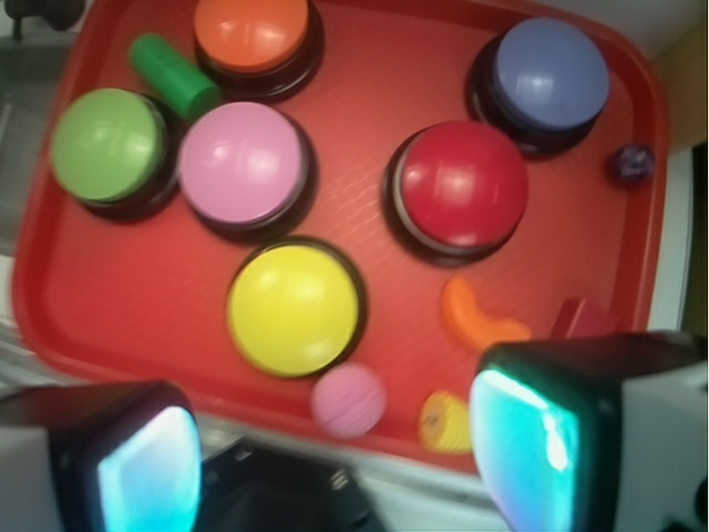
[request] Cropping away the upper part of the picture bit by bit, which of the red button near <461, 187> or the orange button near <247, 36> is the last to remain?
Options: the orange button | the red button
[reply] the red button
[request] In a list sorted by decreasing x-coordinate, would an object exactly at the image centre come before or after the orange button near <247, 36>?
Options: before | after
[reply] before
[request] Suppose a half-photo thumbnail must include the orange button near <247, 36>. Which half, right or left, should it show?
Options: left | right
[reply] left
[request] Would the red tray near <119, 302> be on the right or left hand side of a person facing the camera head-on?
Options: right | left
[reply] right
